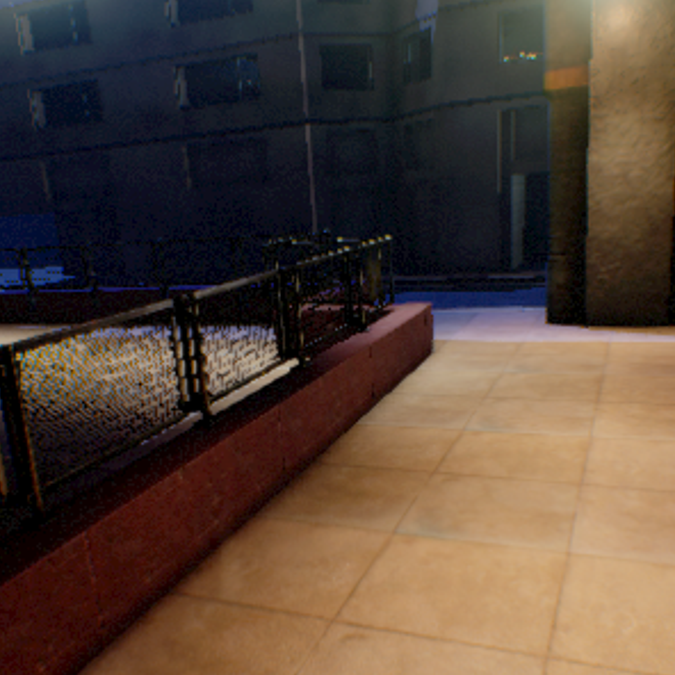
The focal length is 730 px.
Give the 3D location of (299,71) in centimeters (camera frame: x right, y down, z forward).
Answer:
(-145, -962, 2786)

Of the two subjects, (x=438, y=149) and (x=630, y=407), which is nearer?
(x=630, y=407)

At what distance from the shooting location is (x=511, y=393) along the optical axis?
10846mm

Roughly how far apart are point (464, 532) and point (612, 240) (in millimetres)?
9666

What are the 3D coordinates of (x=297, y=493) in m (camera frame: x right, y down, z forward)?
(-0.44, 1.69, 7.65)

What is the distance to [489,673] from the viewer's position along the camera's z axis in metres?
4.57

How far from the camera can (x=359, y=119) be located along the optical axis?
29031mm

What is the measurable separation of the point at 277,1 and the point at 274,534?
2520 centimetres

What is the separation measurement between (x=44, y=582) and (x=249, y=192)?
26099 mm

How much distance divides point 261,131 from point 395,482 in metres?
23.4

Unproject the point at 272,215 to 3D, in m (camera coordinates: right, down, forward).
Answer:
(-2.63, -4.69, 29.42)

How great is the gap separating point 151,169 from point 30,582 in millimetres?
28489

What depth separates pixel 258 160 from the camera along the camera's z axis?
29.5 meters

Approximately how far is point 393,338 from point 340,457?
3244 mm

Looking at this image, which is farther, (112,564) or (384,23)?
(384,23)

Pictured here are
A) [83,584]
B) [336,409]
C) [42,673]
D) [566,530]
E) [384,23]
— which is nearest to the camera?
[42,673]

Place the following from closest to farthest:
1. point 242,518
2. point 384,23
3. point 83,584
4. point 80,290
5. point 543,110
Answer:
point 83,584 < point 242,518 < point 80,290 < point 543,110 < point 384,23

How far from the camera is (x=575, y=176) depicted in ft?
48.9

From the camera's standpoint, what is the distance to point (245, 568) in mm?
6109

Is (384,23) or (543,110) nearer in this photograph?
(543,110)

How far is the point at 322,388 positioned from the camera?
884 centimetres

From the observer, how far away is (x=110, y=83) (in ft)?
101

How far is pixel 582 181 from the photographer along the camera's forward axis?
48.8ft
